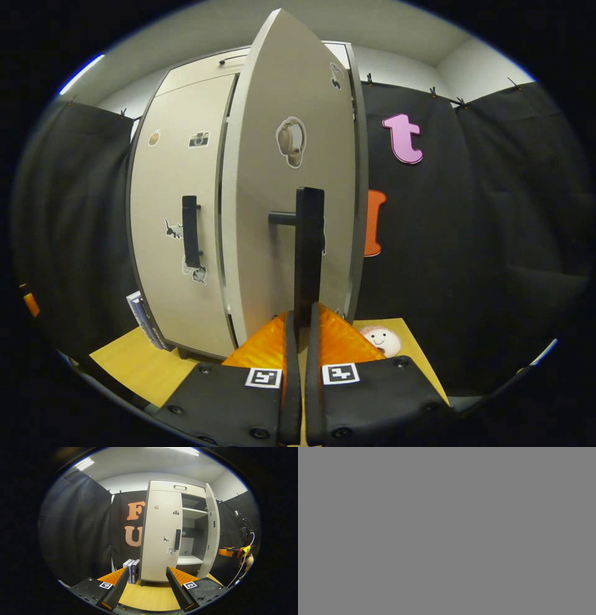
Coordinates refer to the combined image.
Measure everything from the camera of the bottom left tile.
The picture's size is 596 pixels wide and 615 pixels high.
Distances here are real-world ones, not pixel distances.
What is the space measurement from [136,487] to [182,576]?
1.426 meters

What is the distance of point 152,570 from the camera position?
488mm

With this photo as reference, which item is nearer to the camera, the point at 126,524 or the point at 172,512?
the point at 172,512

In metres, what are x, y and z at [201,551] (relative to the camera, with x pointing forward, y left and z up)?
(0.520, -0.478, -0.190)

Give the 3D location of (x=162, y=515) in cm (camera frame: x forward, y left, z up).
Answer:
(48.9, -9.7, 13.2)

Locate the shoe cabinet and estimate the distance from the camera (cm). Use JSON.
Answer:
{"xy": [163, 487], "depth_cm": 49.5}

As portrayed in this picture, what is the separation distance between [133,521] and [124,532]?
0.678 feet

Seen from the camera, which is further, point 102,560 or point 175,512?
point 102,560

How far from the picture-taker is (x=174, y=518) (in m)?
0.477

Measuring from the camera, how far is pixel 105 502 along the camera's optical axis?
2.981 feet

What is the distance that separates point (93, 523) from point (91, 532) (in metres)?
0.123

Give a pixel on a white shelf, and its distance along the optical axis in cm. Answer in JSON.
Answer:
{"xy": [194, 513], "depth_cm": 54.0}

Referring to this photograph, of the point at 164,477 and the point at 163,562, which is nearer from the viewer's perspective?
the point at 163,562

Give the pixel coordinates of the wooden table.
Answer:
(149, 596)

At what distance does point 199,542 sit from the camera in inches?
23.25

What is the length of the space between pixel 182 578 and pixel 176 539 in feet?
1.239

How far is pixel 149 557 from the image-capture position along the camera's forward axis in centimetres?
49.3

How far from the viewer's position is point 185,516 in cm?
68.0

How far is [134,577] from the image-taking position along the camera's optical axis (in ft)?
1.793

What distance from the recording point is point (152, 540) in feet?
1.616
